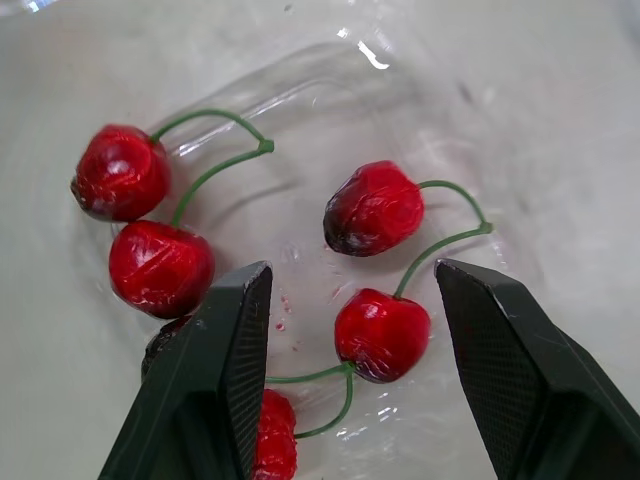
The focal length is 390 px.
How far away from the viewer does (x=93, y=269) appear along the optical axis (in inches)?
5.33

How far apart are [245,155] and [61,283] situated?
7.8 cm

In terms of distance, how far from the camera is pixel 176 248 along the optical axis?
0.12 m

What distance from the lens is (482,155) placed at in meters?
0.13

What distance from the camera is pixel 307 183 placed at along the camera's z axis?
13.4 cm

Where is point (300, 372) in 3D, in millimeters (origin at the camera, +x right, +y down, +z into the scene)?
(-7, 46, 138)

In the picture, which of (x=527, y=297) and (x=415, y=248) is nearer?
(x=527, y=297)

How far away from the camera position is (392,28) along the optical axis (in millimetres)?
131

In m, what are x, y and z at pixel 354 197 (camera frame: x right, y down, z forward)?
(0.010, -0.013, 0.115)

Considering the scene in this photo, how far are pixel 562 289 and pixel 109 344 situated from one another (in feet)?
0.53

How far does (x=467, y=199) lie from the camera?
5.25 inches

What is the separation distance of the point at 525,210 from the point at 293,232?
8.1cm

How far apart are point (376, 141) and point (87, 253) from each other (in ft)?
0.35

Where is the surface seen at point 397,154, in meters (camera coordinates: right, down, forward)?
(0.026, -0.029, 0.132)

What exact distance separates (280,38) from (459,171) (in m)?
0.08

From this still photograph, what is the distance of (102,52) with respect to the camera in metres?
0.13

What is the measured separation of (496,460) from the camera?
7.4 cm

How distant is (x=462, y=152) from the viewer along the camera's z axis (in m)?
0.13

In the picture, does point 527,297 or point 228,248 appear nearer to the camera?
point 527,297

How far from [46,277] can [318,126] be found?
108 millimetres

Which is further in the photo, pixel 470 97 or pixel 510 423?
pixel 470 97
